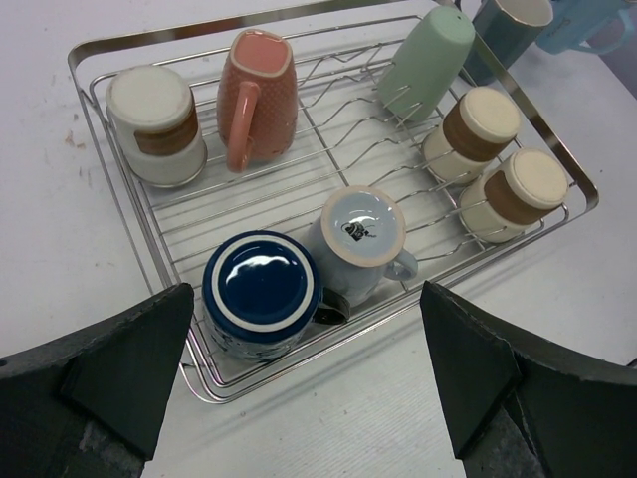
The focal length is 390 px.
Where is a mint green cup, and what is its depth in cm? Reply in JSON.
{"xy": [430, 59], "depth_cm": 39.5}
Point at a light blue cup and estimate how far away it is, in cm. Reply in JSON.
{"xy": [578, 19], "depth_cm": 51.0}
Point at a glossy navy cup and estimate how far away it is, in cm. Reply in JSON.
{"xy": [262, 289], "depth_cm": 26.5}
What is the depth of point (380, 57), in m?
0.538
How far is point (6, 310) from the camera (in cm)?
32.4
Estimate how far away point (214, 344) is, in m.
0.349
